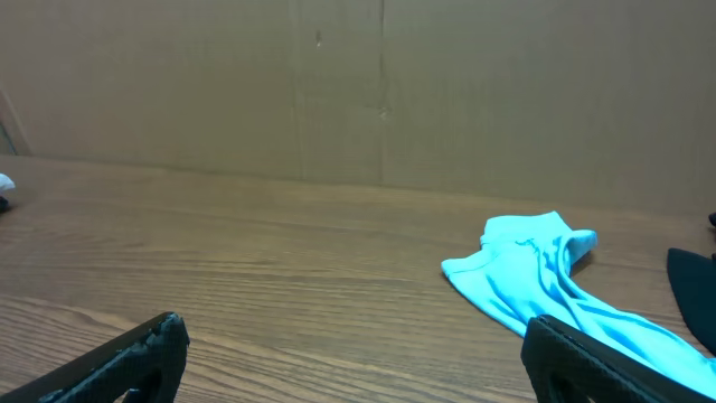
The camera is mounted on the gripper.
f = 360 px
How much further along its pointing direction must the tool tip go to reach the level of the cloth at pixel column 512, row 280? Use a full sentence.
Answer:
In the gripper's forward direction, the gap from the tips to the cloth at pixel column 512, row 280 measures 22.9 cm.
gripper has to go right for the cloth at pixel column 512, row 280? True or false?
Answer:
true
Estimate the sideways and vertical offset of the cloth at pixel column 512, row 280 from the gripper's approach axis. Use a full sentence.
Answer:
To center the cloth at pixel column 512, row 280 on the tool axis, the gripper moves 15.8 cm right and 15.5 cm down.
